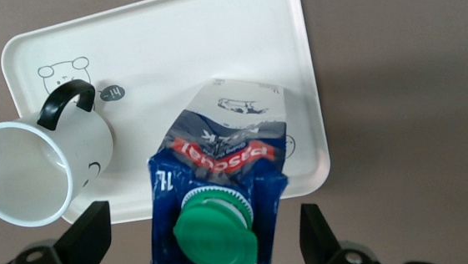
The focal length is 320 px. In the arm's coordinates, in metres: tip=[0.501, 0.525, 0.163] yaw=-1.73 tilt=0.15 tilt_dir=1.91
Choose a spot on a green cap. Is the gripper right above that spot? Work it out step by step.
Green cap: pixel (215, 231)
Spot straight below the gripper: (208, 211)
Error right in the image ≈ 0.010 m
Error up in the image ≈ 0.013 m (measured parallel to the ground, though from here the point appears below the landing spot)
Image right, in the arm's axes = (cos(yaw), sin(yaw)) = (cos(-1.73), sin(-1.73)) = (-0.159, -0.987)
Image up, in the arm's axes = (-sin(yaw), cos(yaw)) = (0.987, -0.159)
Move = error right × image right + error up × image up = 0.010 × (-0.159, -0.987) + 0.013 × (0.987, -0.159) = (0.011, -0.012) m
Target = tip + move = (0.501, 0.525) + (0.011, -0.012) = (0.512, 0.513) m
Distance to move = √(0.011² + (-0.012)²) = 0.016 m
Lined up (within 0.02 m)? 0.016 < 0.02, so yes
